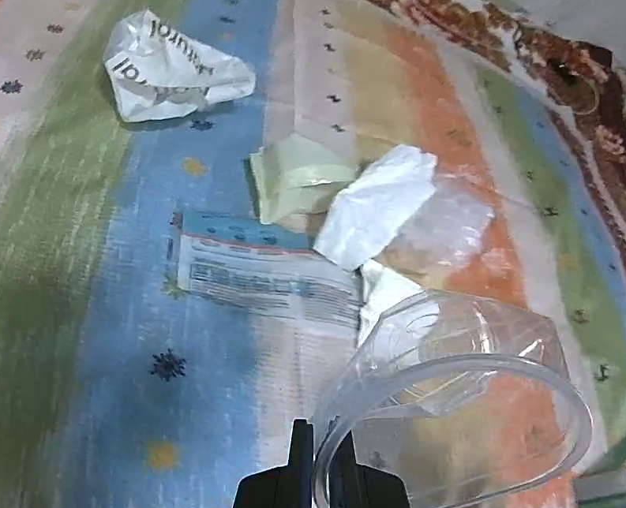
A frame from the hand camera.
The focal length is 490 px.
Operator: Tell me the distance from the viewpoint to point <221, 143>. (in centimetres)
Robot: 43.4 cm
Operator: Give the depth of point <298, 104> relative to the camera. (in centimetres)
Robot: 51.6 cm
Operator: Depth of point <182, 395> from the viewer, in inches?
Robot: 11.2 in
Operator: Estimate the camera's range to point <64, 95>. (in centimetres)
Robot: 39.0 cm
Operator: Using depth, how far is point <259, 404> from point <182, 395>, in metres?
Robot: 0.050 m
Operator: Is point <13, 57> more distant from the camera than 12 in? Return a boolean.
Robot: true
